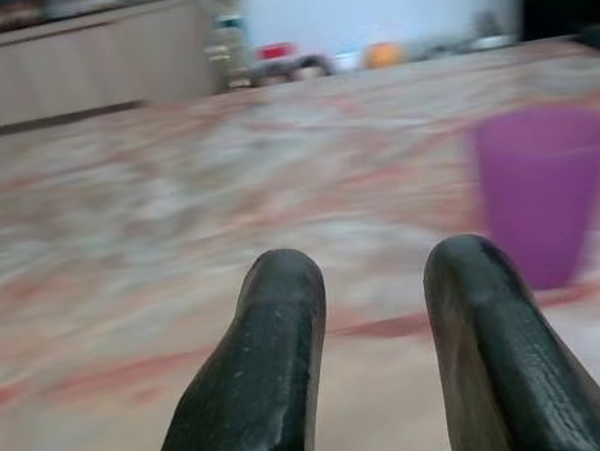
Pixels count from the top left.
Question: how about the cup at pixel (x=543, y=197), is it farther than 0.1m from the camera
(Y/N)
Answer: Y

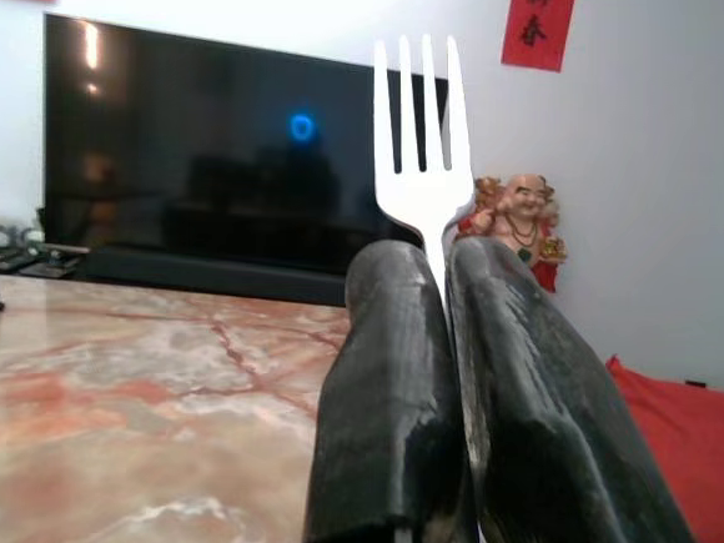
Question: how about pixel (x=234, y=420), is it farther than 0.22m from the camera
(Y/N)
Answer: Y

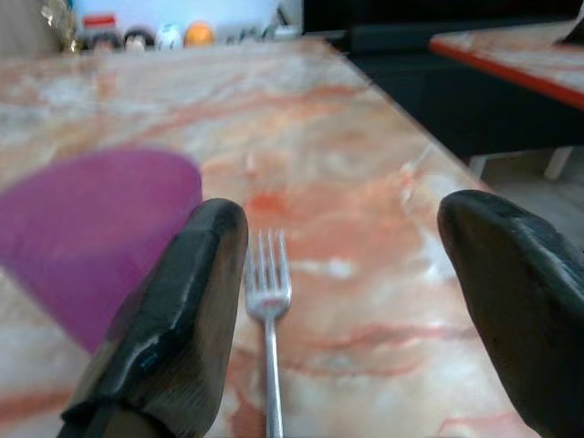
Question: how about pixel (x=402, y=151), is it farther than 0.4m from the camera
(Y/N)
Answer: N

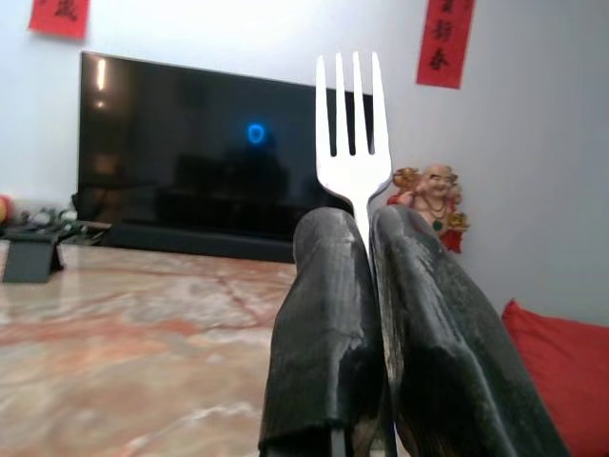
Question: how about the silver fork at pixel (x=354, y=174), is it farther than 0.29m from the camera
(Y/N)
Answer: N

